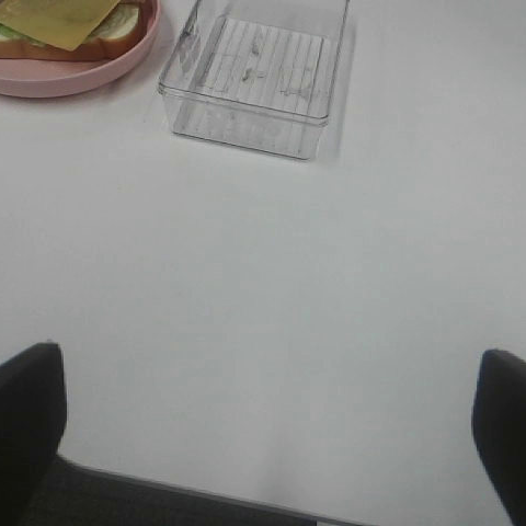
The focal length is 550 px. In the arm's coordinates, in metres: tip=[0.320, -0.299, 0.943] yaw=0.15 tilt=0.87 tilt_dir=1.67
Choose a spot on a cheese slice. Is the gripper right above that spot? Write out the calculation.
Cheese slice: at (57, 22)
Spot straight below the gripper: (246, 483)
Error right in the picture ≈ -0.165 m
Error up in the picture ≈ 0.360 m
Picture right, in the arm's axes = (cos(yaw), sin(yaw)) = (cos(0.15), sin(0.15)) = (0.989, 0.149)
Picture up, in the arm's axes = (-sin(yaw), cos(yaw)) = (-0.149, 0.989)
Move = error right × picture right + error up × picture up = -0.165 × (0.989, 0.149) + 0.360 × (-0.149, 0.989) = (-0.217, 0.331) m
New position = tip + move = (0.320, -0.299) + (-0.217, 0.331) = (0.103, 0.032) m
Distance to move = √((-0.217)² + 0.331²) = 0.396 m
Lined up (within 0.02 m)? 0.396 ≥ 0.02, so no
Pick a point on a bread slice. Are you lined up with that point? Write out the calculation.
Bread slice: at (119, 30)
Spot straight below the gripper: (246, 483)
Error right in the picture ≈ -0.115 m
Error up in the picture ≈ 0.363 m
Picture right, in the arm's axes = (cos(yaw), sin(yaw)) = (cos(0.15), sin(0.15)) = (0.989, 0.149)
Picture up, in the arm's axes = (-sin(yaw), cos(yaw)) = (-0.149, 0.989)
Move = error right × picture right + error up × picture up = -0.115 × (0.989, 0.149) + 0.363 × (-0.149, 0.989) = (-0.168, 0.342) m
New position = tip + move = (0.320, -0.299) + (-0.168, 0.342) = (0.152, 0.043) m
Distance to move = √((-0.168)² + 0.342²) = 0.381 m
Lined up (within 0.02 m)? 0.381 ≥ 0.02, so no
